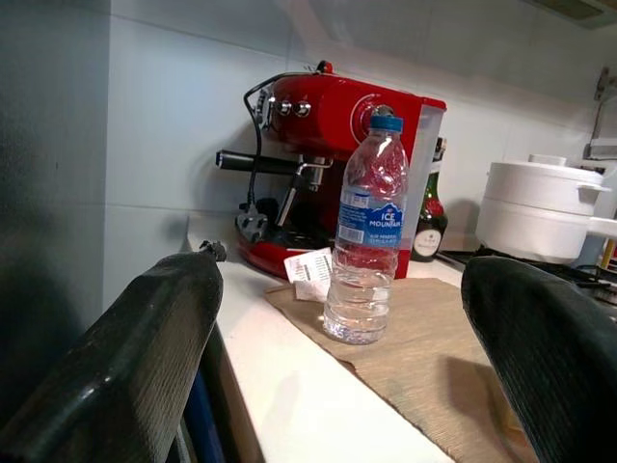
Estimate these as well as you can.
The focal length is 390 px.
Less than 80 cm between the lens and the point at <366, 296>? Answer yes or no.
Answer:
yes
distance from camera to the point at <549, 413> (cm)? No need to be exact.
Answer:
The point at <549, 413> sits about 7 cm away.
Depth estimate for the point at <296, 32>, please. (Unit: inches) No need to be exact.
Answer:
The depth is 27 in.
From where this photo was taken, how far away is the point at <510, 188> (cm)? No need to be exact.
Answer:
Roughly 73 cm.
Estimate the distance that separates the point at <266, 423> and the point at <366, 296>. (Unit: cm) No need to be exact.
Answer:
About 16 cm apart.
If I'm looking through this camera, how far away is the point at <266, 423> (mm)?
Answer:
Approximately 256 mm.
